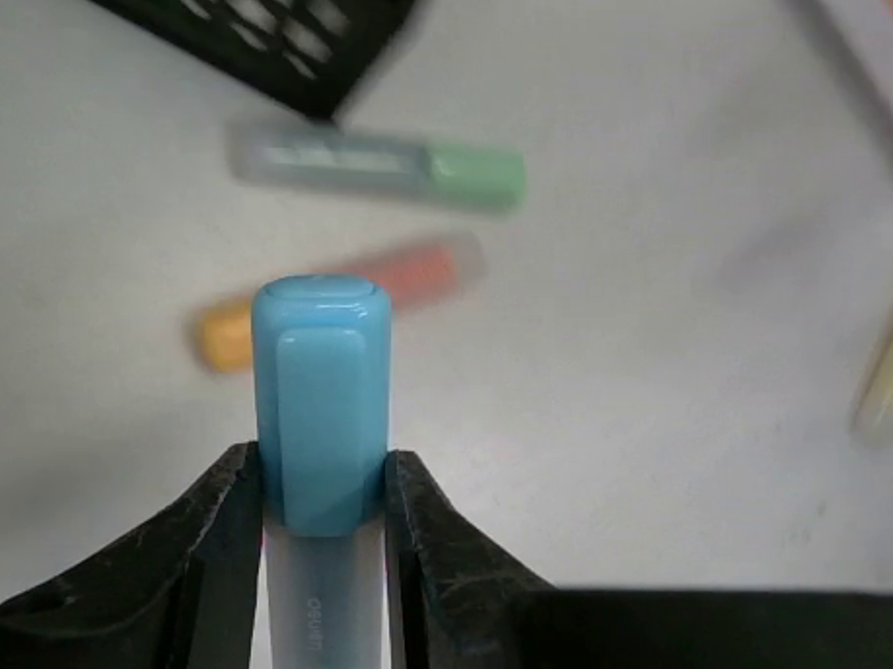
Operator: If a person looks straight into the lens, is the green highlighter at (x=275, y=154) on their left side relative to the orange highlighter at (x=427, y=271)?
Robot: No
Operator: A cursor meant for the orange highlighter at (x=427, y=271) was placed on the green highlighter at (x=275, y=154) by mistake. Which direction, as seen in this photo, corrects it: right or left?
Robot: Right
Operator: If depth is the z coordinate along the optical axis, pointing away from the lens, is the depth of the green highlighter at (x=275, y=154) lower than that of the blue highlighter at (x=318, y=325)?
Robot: No
